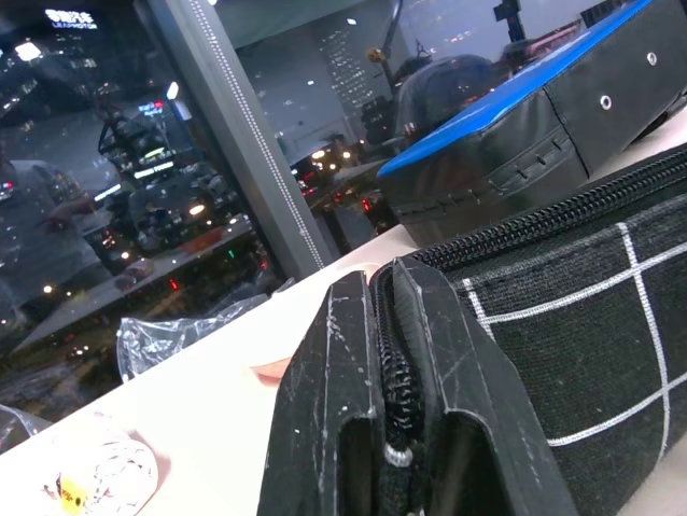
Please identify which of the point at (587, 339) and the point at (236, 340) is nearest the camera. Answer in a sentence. Pretty sure it's the point at (587, 339).
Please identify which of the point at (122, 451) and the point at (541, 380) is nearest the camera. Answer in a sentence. Pretty sure it's the point at (541, 380).
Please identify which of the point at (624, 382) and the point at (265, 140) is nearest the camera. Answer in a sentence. Pretty sure it's the point at (624, 382).
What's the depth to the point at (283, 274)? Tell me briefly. 87 cm, roughly.
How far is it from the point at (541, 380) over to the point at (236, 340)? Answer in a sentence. It's about 41 cm.
